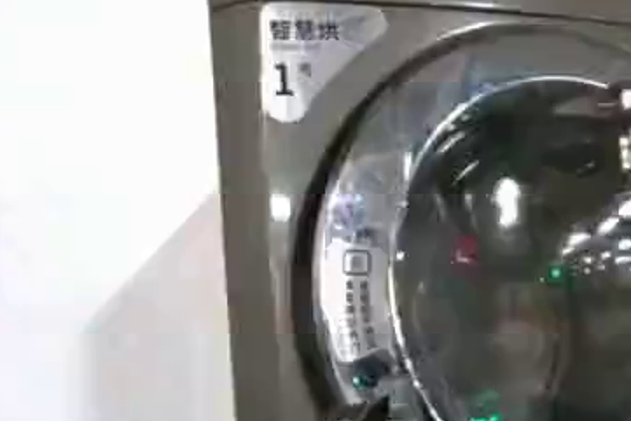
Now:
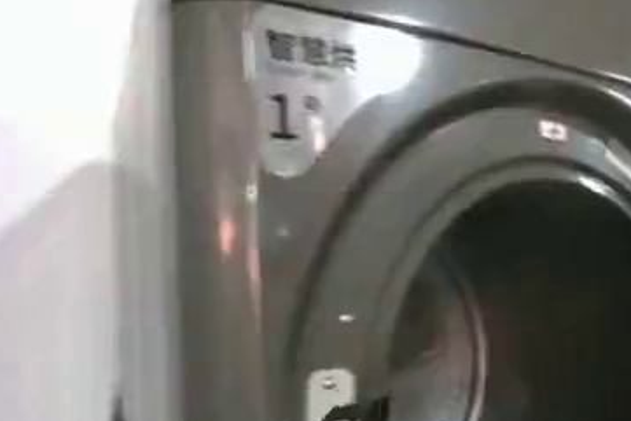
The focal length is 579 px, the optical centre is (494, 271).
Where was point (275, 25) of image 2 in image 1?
[276, 15]
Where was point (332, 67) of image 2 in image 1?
[320, 39]
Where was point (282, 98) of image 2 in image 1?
[282, 66]
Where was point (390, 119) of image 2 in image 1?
[371, 70]
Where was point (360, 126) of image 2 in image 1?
[345, 78]
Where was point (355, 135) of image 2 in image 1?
[341, 85]
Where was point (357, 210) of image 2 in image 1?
[347, 144]
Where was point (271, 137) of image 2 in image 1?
[275, 94]
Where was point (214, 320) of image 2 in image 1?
[243, 227]
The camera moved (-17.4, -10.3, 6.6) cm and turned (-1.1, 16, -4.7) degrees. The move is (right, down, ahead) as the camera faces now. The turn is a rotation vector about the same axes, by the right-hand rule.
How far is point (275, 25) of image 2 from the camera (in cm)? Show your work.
Same point in image 1: (276, 15)
Lens distortion: small
Corrected for the turn = (276, 15) rotated by (1.1, -16, 4.7) degrees = (88, -68)
Disparity in x = 88 - 275 = -187 px
Pixels from centre = 88 - 494 = -406 px
Depth = (focal length · move right - pixels from centre · move ahead) / disparity = (579 · (-17.4) - (-406) · 6.6) / (-187) = (-10074.6 - (-2679.6)) / (-187) = -7395 / (-187) = 39.5 cm
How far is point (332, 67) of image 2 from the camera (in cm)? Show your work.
Same point in image 1: (320, 39)
Lens distortion: small
Corrected for the turn = (320, 39) rotated by (1.1, -16, 4.7) degrees = (144, -29)
Disparity in x = 144 - 332 = -188 px
Pixels from centre = 144 - 494 = -350 px
Depth = (focal length · move right - pixels from centre · move ahead) / disparity = (579 · (-17.4) - (-350) · 6.6) / (-188) = (-10074.6 - (-2310)) / (-188) = -7764.6 / (-188) = 41.3 cm
